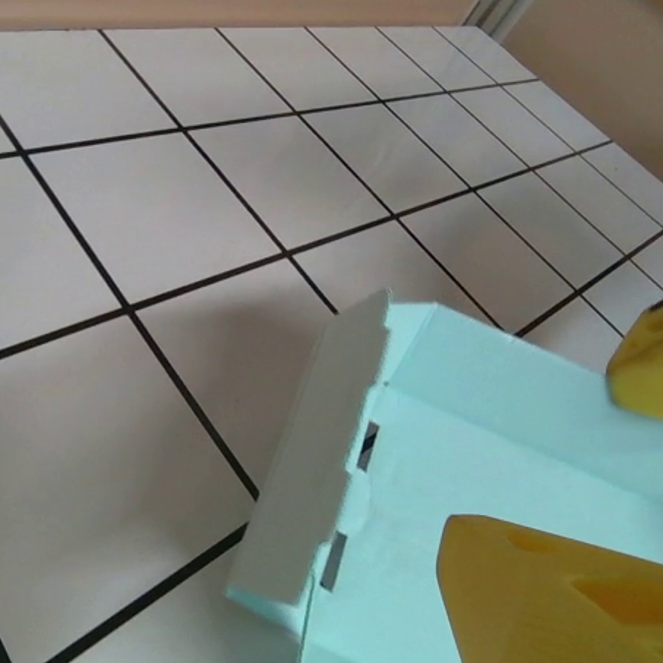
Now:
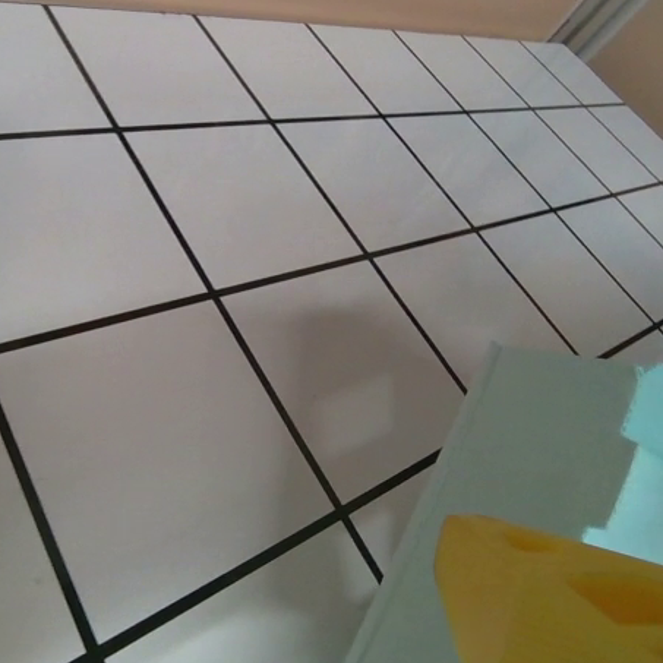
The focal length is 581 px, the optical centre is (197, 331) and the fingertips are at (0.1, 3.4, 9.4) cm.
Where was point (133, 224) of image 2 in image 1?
[42, 247]
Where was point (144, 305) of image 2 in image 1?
[55, 328]
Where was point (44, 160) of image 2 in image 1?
out of view
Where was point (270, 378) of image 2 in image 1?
[188, 385]
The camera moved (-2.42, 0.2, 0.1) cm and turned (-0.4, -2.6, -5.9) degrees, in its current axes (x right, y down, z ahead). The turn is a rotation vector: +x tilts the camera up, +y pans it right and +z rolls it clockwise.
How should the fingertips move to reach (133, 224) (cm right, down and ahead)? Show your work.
Same point in image 1: (42, 247)
Lens distortion: small
Without the rotation = (42, 247) rotated by (0.4, 2.6, 5.9) degrees = (79, 230)
Shift in x = 79 - 133 = -54 px
Pixels from centre = 79 - 197 = -118 px
Depth = (focal length * move right - pixels from centre * move ahead) / shift = (581 * (-2.42) - (-118) * 0.1) / (-54) = (-1406.02 - (-11.8)) / (-54) = -1394.22 / (-54) = 25.8 cm
Right of the camera = (x - centre x) * depth / focal length = (133 - 197) * 25.8 / 581 = -2.8 cm
Down from the camera = (y - centre y) * depth / focal length = (224 - 331) * 25.8 / 581 = -4.8 cm
From the fingertips = (right, down, depth) - fingertips = (-2.8, -4.8, 25.8) - (0.1, 3.4, 9.4) = (-2.9, -8.2, 16.4) cm
Is that point where the fingertips would close? no
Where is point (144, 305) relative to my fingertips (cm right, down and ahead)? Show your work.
Same point in image 1: (55, 328)
Lens distortion: small
Without the rotation = (55, 328) rotated by (0.4, 2.6, 5.9) degrees = (84, 311)
Shift in x = 84 - 144 = -60 px
Pixels from centre = 84 - 197 = -113 px
Depth = (focal length * move right - pixels from centre * move ahead) / shift = (581 * (-2.42) - (-113) * 0.1) / (-60) = (-1406.02 - (-11.3)) / (-60) = -1394.72 / (-60) = 23.2 cm
Right of the camera = (x - centre x) * depth / focal length = (144 - 197) * 23.2 / 581 = -2.1 cm
Down from the camera = (y - centre y) * depth / focal length = (305 - 331) * 23.2 / 581 = -1.0 cm
From the fingertips = (right, down, depth) - fingertips = (-2.1, -1.0, 23.2) - (0.1, 3.4, 9.4) = (-2.2, -4.4, 13.8) cm
Is that point where the fingertips would close? no
